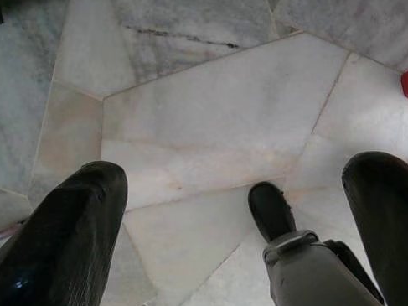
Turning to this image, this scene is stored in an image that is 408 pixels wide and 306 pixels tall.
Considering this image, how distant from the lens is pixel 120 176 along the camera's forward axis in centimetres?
9.9

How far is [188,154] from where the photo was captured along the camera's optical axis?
26.04 inches

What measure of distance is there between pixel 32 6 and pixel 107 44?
170 millimetres

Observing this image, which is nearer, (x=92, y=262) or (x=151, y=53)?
(x=92, y=262)

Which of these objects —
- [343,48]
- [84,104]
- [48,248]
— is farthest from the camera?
[84,104]

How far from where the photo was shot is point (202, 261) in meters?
0.667

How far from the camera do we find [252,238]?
65.3cm

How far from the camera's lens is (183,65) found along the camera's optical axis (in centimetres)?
65.3

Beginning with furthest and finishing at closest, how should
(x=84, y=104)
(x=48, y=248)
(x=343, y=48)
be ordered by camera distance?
(x=84, y=104) → (x=343, y=48) → (x=48, y=248)

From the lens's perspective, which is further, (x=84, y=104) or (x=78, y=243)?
(x=84, y=104)

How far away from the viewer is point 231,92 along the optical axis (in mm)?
645

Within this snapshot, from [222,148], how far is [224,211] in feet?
0.397

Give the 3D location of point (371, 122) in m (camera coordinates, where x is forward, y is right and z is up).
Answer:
(0.616, 0.307, 0.057)

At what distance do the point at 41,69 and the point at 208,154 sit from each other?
37.6cm

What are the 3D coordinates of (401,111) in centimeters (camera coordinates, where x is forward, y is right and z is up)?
(60.9, 35.9, 7.4)

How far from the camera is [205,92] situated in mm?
651

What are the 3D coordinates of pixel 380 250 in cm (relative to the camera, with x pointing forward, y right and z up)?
(8.6, 4.5, -2.5)

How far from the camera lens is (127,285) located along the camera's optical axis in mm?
690

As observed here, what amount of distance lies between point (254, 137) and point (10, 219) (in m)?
0.530

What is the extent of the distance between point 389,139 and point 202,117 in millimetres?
346

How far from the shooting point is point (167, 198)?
2.199 ft

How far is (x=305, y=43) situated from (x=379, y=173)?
23.34 inches

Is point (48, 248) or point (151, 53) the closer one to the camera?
point (48, 248)
